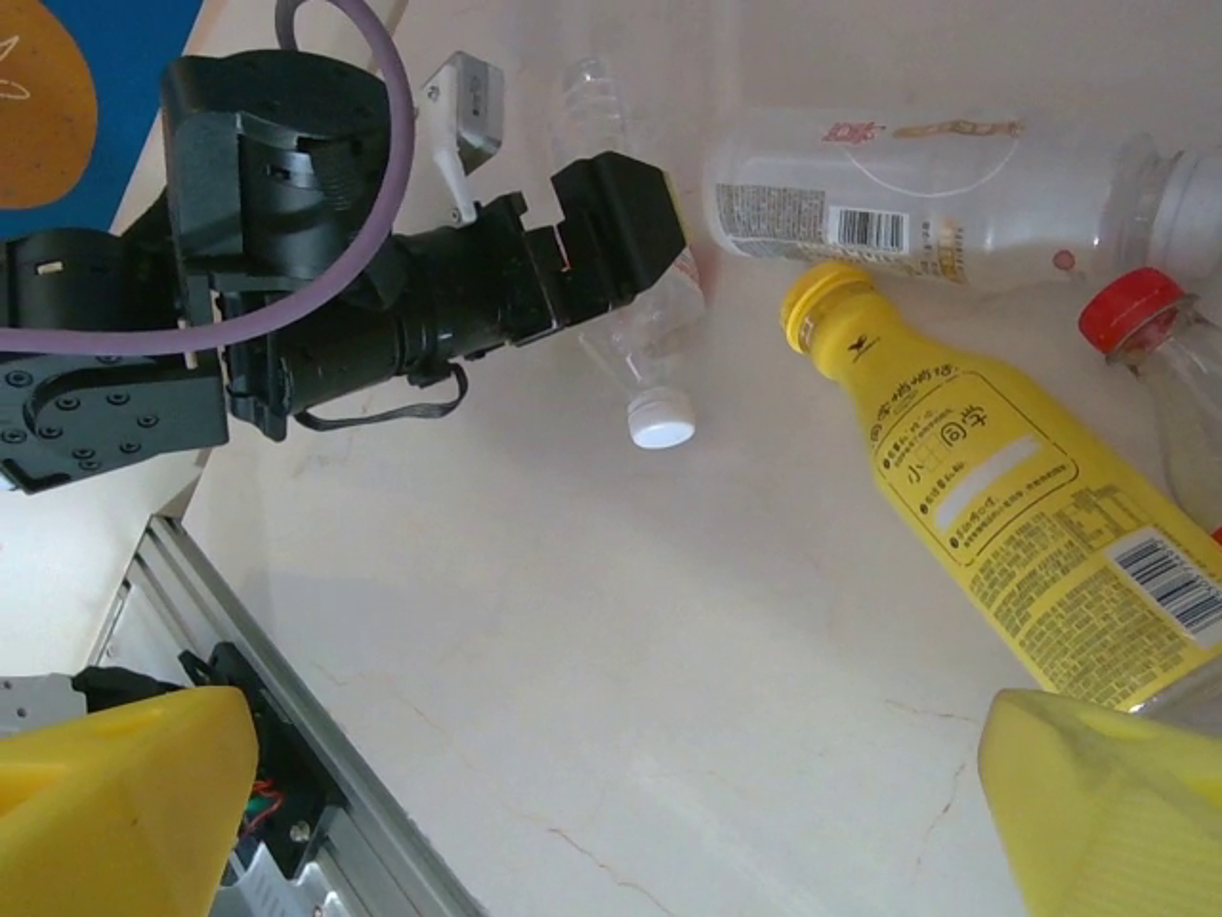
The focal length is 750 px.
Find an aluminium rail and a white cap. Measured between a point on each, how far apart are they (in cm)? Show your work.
Aluminium rail: pixel (314, 709), depth ≈ 53.2 cm
White cap: pixel (663, 419), depth ≈ 35.6 cm
Difference across the image ≈ 30.7 cm
Depth difference = 53.2 − 35.6 = 17.6 cm
Total distance = √(difference across the image² + depth difference²) = √(30.7² + 17.6²) = 35.4 cm
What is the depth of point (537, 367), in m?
0.471
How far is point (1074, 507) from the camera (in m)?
0.222
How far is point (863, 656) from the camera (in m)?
0.317
